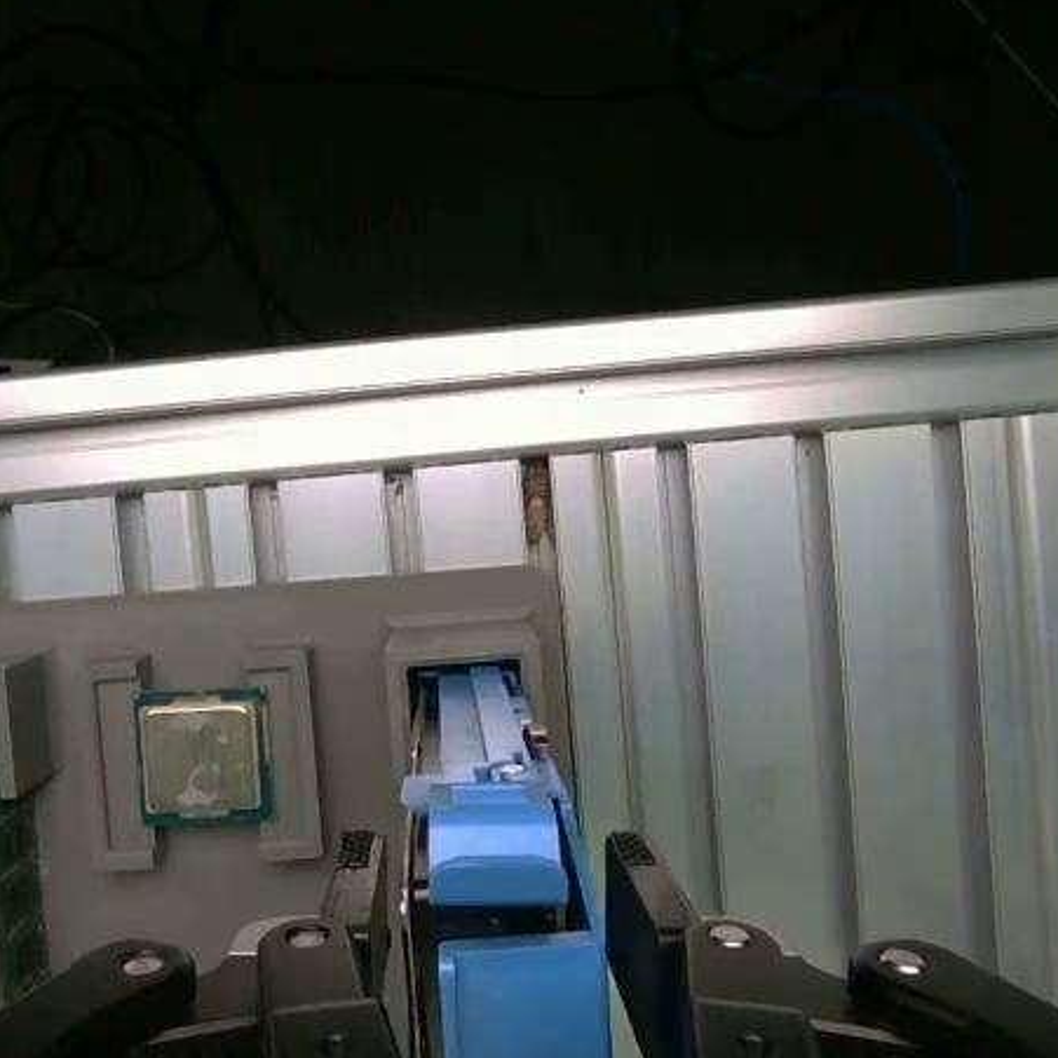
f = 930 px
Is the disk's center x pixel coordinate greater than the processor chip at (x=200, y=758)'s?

yes

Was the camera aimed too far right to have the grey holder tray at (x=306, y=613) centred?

yes

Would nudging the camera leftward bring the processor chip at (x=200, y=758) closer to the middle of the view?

yes

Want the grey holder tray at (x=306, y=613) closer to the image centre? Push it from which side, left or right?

left

